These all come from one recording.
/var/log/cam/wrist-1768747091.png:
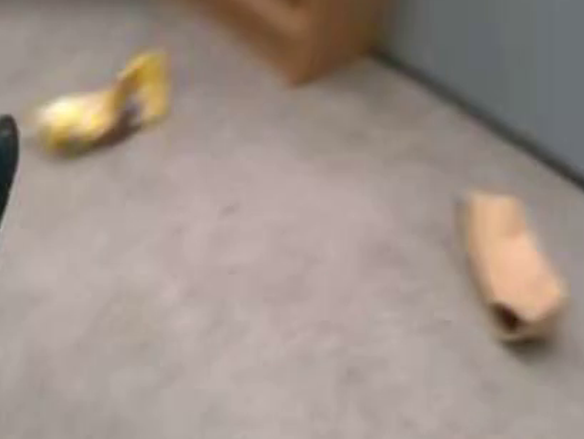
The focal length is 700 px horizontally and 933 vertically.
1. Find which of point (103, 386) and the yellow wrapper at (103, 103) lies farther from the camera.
the yellow wrapper at (103, 103)
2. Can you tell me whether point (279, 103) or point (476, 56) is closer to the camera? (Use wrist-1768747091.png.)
point (279, 103)
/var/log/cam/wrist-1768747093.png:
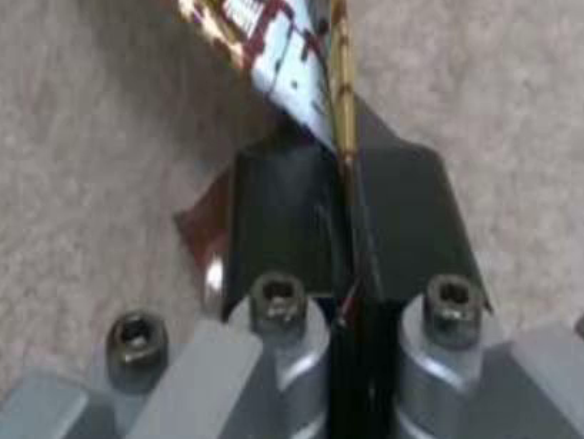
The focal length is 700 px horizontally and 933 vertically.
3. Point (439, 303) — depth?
94 millimeters
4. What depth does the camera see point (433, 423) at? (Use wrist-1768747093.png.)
96 millimeters
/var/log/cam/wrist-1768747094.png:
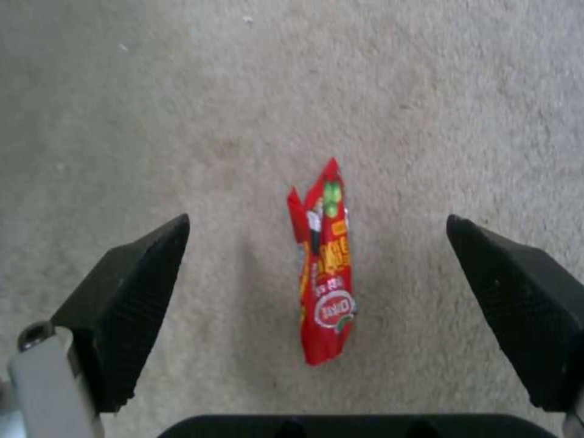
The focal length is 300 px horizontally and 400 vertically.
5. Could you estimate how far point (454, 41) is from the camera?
162 millimeters
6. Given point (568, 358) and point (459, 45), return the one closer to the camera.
point (568, 358)
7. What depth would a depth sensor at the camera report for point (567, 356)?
72 millimeters
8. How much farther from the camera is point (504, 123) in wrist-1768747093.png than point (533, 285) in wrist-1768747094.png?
74 millimeters
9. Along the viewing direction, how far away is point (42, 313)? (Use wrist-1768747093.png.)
138 millimeters
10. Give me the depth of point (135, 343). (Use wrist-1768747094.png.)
85 millimeters
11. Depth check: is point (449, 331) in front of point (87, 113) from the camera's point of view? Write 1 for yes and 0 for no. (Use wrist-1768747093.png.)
1
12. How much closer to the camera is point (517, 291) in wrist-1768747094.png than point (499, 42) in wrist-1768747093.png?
69 millimeters
